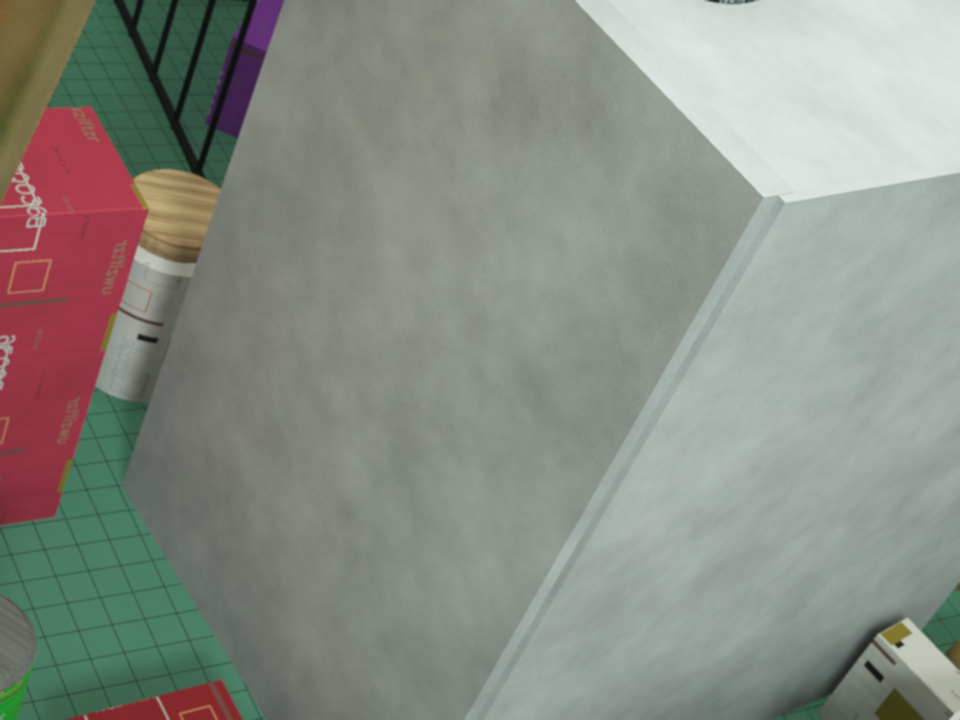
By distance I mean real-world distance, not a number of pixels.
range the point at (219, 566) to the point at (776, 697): 31.0 cm.
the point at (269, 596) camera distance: 88.0 cm.
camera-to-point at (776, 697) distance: 99.6 cm.
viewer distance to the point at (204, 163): 118.4 cm.
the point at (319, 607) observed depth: 84.7 cm.
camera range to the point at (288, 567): 86.2 cm.
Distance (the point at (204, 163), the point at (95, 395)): 22.2 cm.
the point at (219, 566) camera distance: 91.2 cm.
